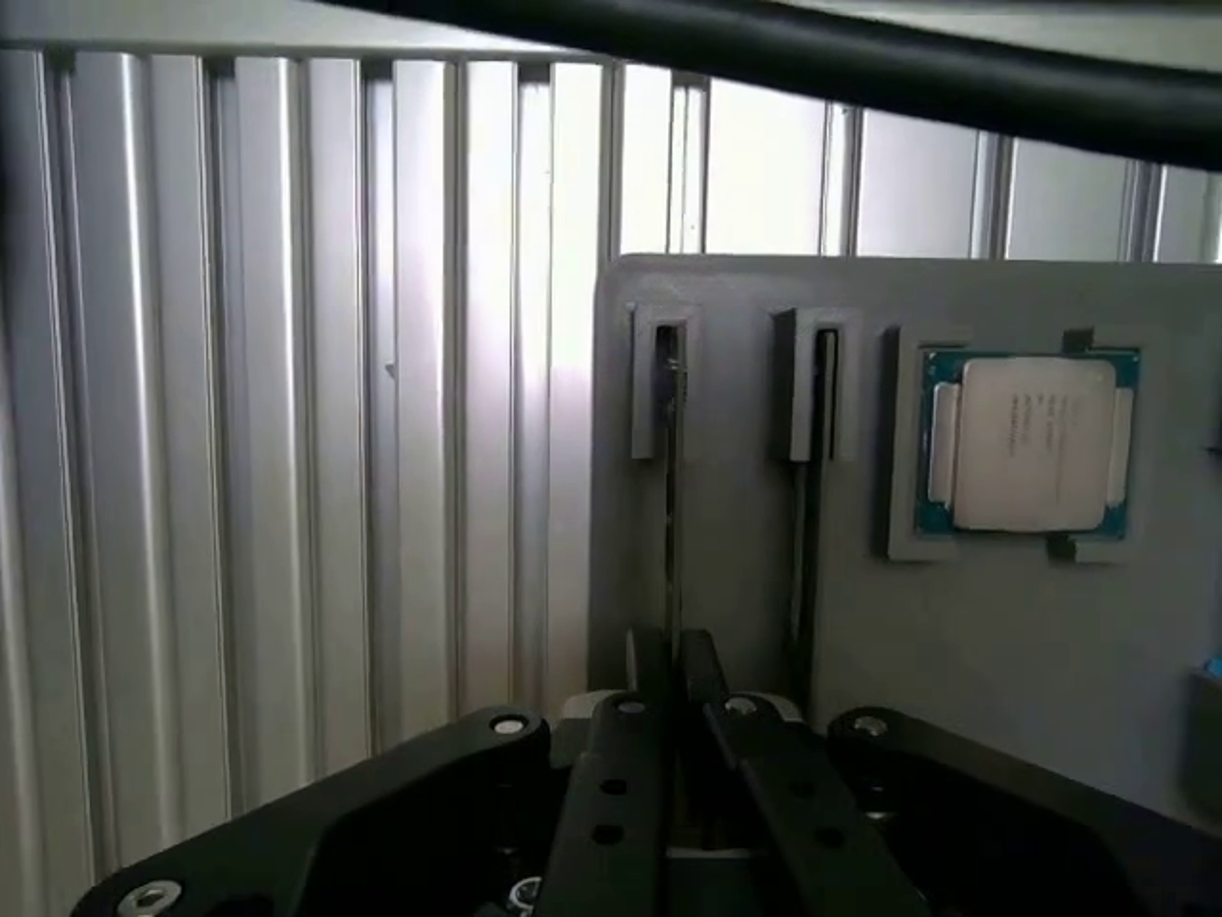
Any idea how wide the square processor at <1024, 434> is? 5cm or so.
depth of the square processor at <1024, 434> About 18cm.
